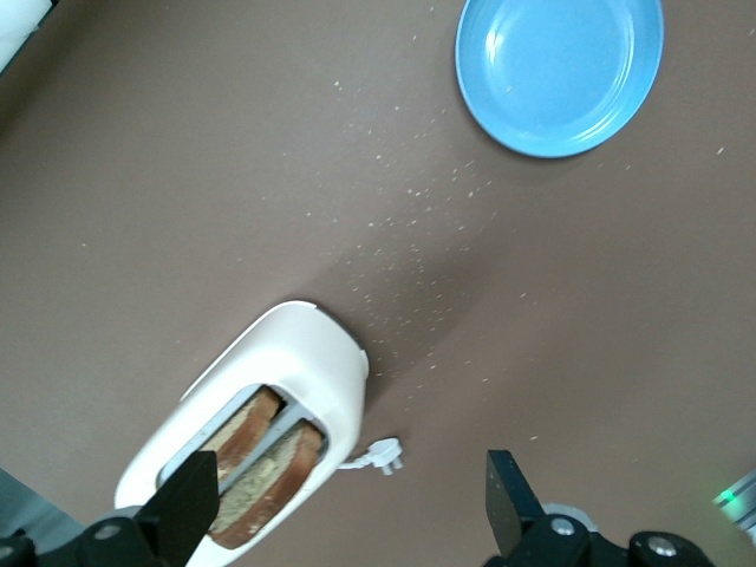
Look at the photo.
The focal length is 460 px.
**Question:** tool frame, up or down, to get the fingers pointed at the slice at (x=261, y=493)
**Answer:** Down.

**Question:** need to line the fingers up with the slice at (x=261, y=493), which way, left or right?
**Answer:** Left.

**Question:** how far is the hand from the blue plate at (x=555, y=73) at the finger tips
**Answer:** Approx. 44.3 cm.

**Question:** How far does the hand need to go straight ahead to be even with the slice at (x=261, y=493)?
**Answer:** Approx. 15.3 cm.

